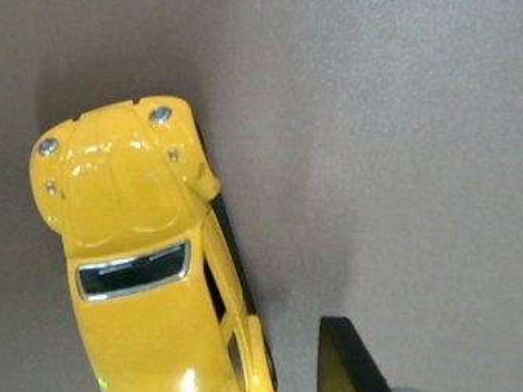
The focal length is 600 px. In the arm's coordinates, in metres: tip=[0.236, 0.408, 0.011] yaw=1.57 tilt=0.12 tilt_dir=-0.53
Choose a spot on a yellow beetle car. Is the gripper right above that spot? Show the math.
Yellow beetle car: at (125, 185)
Where the gripper would land: (143, 350)
Offset right in the image ≈ -0.003 m
Offset up in the image ≈ 0.048 m
Image right, in the arm's axes = (cos(yaw), sin(yaw)) = (cos(1.57), sin(1.57)) = (0.001, 1.000)
Image up, in the arm's axes = (-sin(yaw), cos(yaw)) = (-1.000, 0.001)
Move = offset right × image right + offset up × image up = -0.003 × (0.001, 1.000) + 0.048 × (-1.000, 0.001) = (-0.048, -0.003) m
Goal = tip + move = (0.236, 0.408) + (-0.048, -0.003) = (0.188, 0.405) m
Length of the move = √((-0.048)² + (-0.003)²) = 0.048 m
Lined up (within 0.02 m)? 0.048 ≥ 0.02, so no
